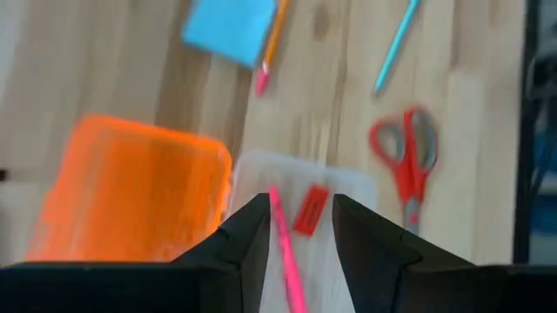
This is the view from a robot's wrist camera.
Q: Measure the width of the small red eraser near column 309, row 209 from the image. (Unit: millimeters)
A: roughly 21 mm
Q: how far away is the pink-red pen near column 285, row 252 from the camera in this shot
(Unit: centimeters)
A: roughly 28.4 cm
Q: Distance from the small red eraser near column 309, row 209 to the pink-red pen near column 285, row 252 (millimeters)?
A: roughly 50 mm
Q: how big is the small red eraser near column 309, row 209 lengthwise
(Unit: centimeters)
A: roughly 5.2 cm
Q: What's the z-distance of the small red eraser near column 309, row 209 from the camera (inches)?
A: roughly 11.0 in
